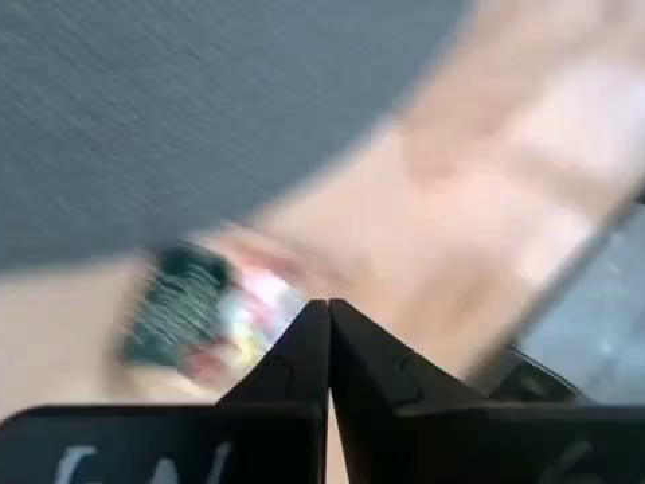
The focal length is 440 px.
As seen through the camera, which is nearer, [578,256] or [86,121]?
[86,121]

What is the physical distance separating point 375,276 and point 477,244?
0.074 meters

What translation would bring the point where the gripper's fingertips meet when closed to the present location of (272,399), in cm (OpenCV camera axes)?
(-0.8, 0.2, -5.1)

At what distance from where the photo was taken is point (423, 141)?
184 mm

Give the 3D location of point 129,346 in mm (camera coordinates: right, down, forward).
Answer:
(-60, 32, 130)

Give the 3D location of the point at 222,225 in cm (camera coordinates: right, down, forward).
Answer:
(-3.2, -0.5, 13.7)

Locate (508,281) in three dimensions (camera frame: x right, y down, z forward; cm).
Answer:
(11.3, 2.4, 27.4)

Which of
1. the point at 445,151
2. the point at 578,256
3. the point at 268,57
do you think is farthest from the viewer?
the point at 578,256

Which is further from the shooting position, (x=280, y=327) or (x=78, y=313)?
(x=280, y=327)

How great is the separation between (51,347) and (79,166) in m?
0.053

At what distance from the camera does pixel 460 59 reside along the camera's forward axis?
18.1cm

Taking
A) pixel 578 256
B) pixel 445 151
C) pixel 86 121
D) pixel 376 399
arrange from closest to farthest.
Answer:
pixel 376 399 → pixel 86 121 → pixel 445 151 → pixel 578 256

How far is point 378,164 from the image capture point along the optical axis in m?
0.172

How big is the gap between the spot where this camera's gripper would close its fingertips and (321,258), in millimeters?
62

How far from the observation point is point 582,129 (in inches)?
10.47

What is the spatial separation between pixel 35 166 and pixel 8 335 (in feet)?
0.153

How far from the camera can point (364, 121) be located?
15.9 cm

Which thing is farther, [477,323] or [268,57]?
[477,323]

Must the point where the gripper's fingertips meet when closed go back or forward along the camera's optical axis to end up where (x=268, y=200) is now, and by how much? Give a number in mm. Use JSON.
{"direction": "forward", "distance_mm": 35}

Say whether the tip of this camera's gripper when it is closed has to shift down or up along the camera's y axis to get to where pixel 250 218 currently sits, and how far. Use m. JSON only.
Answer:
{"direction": "up", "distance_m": 0.028}

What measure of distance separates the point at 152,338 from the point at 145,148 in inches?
2.32

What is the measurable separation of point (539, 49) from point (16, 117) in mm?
218

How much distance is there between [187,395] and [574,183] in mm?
260

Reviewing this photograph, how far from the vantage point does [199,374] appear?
5.77 inches

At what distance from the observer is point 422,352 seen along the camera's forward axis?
24.2cm

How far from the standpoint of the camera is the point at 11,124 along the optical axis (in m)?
0.093

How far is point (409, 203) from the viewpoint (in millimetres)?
192
